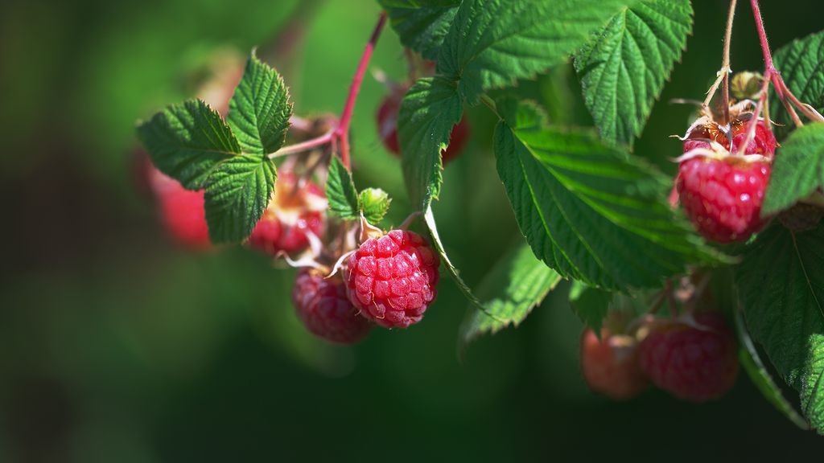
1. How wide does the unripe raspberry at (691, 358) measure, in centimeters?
1.7
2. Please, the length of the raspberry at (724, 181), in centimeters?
2.0
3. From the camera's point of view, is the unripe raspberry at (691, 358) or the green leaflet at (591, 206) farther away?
unripe raspberry
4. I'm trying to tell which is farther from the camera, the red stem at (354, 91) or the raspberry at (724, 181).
red stem
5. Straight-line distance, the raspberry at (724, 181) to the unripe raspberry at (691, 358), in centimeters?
6.2
